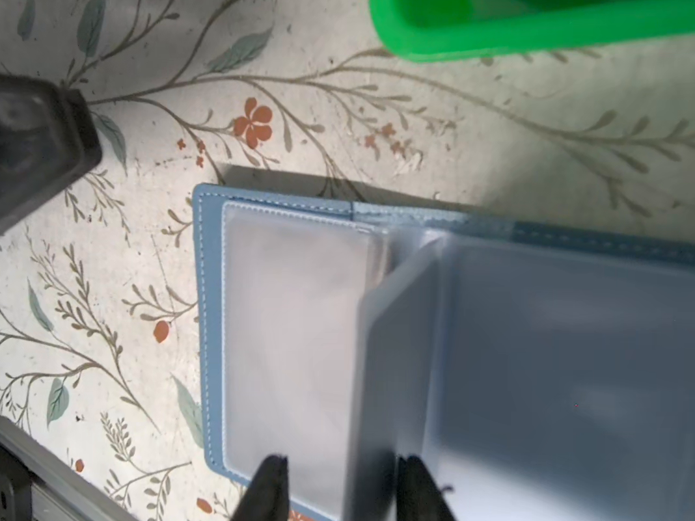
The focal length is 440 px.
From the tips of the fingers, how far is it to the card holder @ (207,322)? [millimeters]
I estimate 80 mm.
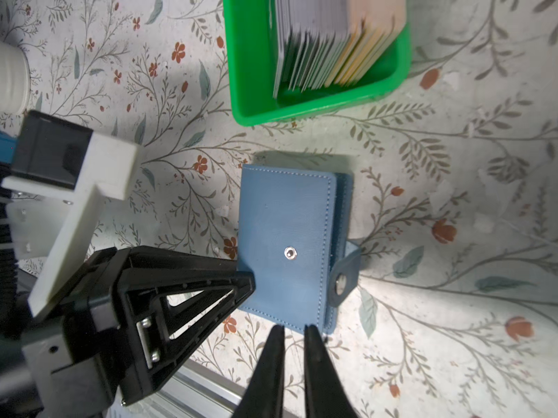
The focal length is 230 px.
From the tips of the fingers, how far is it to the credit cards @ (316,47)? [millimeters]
I estimate 124 mm.
